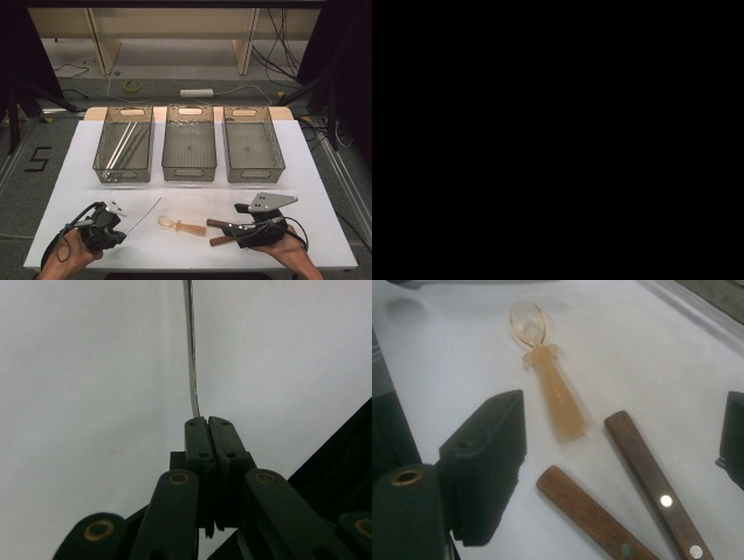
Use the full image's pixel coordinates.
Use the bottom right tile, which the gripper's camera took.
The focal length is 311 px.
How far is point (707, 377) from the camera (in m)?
0.216
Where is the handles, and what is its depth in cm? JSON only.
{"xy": [650, 480], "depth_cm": 17.0}
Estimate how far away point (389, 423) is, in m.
0.278
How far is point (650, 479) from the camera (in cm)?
17.0
